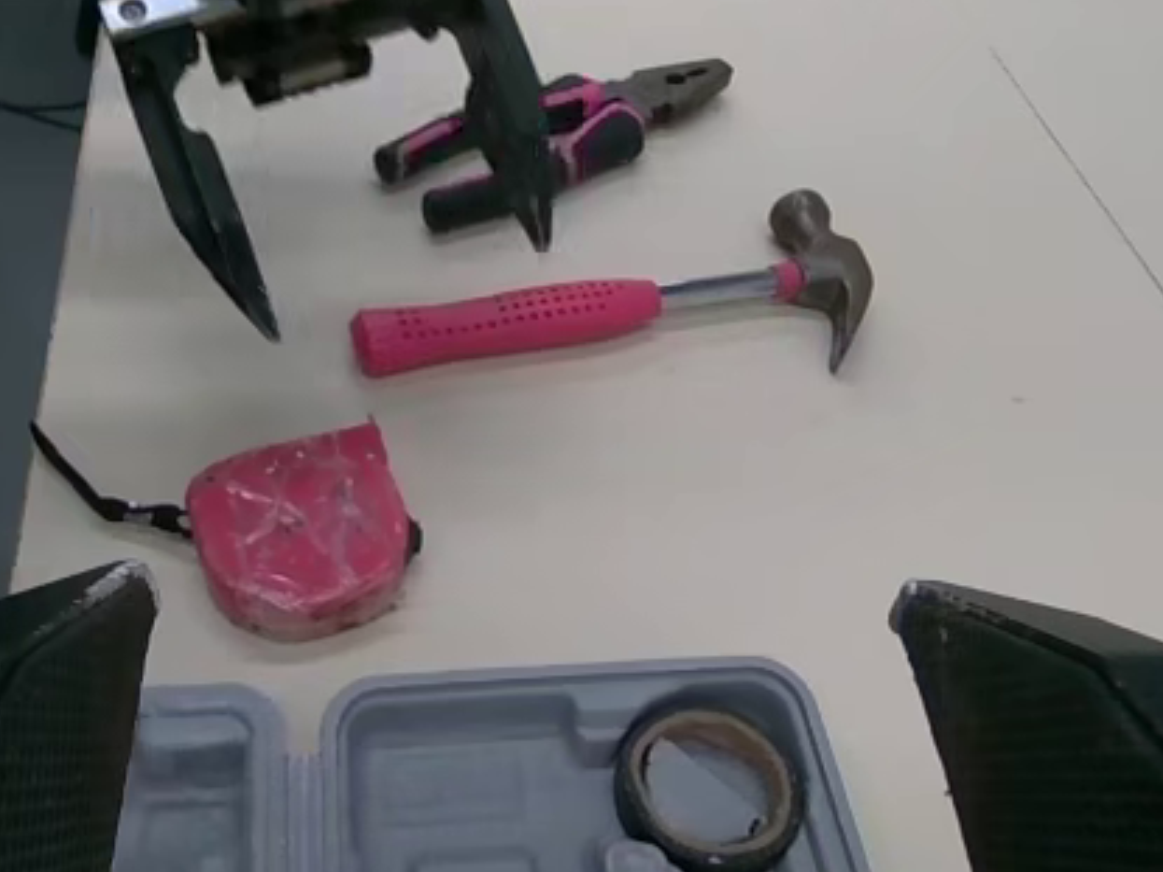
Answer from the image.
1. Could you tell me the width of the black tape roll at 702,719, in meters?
0.044 meters
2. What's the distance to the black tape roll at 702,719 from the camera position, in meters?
0.266 meters
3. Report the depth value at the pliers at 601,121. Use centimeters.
40.7 centimeters
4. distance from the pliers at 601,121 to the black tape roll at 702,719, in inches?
9.6 inches
